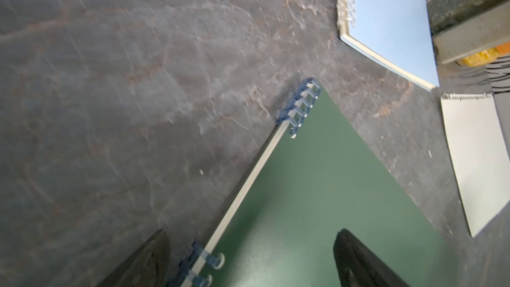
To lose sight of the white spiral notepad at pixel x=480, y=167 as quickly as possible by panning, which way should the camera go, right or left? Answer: left
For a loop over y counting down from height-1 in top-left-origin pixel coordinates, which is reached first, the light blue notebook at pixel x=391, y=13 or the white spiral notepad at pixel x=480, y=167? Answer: the white spiral notepad
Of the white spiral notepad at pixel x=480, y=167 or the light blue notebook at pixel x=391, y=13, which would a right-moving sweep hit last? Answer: the white spiral notepad
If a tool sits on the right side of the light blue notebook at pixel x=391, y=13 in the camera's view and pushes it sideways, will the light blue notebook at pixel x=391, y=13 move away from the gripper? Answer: no
